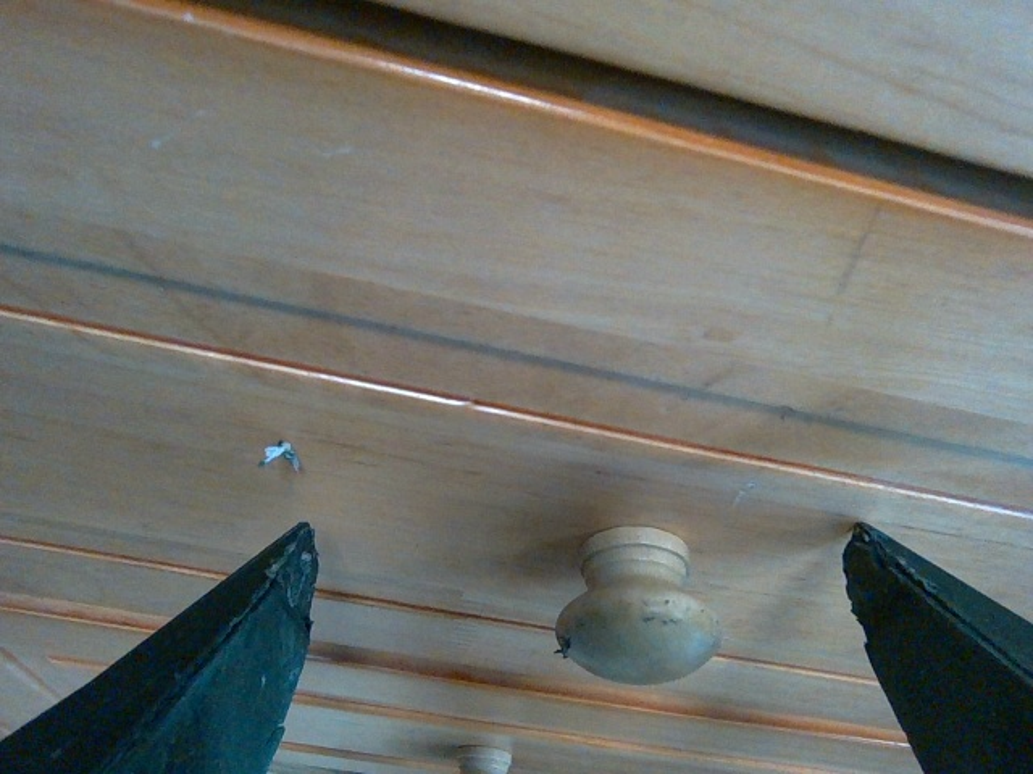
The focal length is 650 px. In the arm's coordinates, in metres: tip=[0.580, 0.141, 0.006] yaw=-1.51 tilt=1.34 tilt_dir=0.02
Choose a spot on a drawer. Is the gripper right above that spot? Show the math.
Drawer: pixel (486, 371)
Where the gripper would land: (567, 538)
Offset right in the picture ~ -0.017 m
Offset up in the picture ~ 0.004 m
Picture right, in the arm's axes = (cos(yaw), sin(yaw)) = (cos(-1.51), sin(-1.51)) = (0.061, -0.998)
Picture up, in the arm's axes = (-sin(yaw), cos(yaw)) = (0.998, 0.061)
Move = offset right * picture right + offset up * picture up = -0.017 * (0.061, -0.998) + 0.004 * (0.998, 0.061) = (0.003, 0.017) m
Target = tip + move = (0.580, 0.141) + (0.003, 0.017) = (0.583, 0.158) m
Length of the move = sqrt(0.003**2 + 0.017**2) = 0.017 m
Lined up (within 0.02 m)? 0.017 < 0.02, so yes
